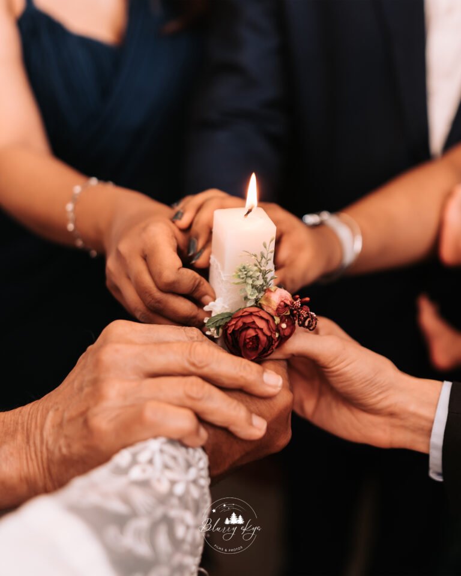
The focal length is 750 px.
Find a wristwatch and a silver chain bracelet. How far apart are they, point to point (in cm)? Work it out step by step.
Wristwatch: pixel (343, 235), depth ≈ 80.6 cm
Silver chain bracelet: pixel (72, 213), depth ≈ 78.7 cm
Offset across the image ≈ 28.6 cm
Depth offset = 80.6 − 78.7 = 1.9 cm
Total distance = √(offset across the image² + depth offset²) = √(28.6² + 1.9²) = 28.7 cm
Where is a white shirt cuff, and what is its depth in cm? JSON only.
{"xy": [439, 434], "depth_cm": 66.3}
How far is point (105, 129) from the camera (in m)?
0.938
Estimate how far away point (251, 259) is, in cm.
57.1
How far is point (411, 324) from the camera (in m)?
0.857
